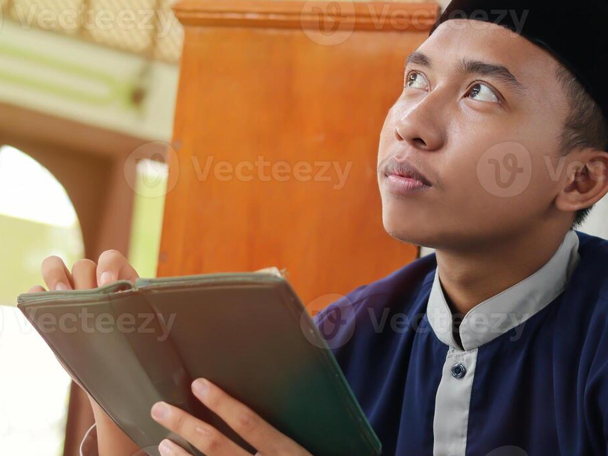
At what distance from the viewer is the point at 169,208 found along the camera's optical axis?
2526 mm

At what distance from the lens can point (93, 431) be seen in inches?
60.7

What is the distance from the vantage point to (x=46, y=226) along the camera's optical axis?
19.8 ft

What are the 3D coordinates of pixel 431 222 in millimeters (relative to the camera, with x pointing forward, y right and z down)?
(1360, 192, -8)

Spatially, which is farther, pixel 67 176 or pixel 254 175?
pixel 67 176

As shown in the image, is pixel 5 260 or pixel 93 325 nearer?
pixel 93 325

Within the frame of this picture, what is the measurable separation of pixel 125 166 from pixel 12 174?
27.3 inches

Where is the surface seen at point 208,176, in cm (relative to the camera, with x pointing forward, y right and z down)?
(250, -26, -14)

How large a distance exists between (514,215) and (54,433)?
4988 mm

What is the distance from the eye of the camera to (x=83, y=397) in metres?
5.82

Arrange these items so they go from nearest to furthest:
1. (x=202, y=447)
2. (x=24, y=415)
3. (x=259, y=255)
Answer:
(x=202, y=447) < (x=259, y=255) < (x=24, y=415)

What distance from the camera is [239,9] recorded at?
2528 mm

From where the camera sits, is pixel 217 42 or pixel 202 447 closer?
pixel 202 447

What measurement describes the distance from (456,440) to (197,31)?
155 cm

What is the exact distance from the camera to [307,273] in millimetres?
2430

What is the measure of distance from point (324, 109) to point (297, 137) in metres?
0.11

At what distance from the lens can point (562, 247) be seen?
4.94 ft

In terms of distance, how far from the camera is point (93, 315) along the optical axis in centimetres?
116

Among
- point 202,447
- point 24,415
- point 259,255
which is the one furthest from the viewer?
point 24,415

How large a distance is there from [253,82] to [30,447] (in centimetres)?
400

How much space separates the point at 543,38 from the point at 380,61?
1026 millimetres

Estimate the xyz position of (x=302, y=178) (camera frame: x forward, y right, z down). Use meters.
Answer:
(2.46, 0.00, -0.13)

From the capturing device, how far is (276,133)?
8.18 ft
